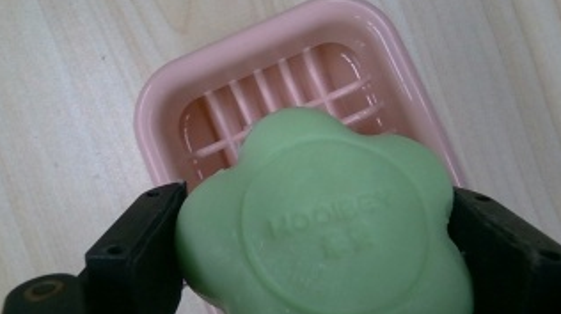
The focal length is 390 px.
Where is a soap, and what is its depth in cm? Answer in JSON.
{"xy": [318, 254], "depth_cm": 6.9}
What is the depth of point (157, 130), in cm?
11.5
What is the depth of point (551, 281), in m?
0.06
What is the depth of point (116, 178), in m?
0.15
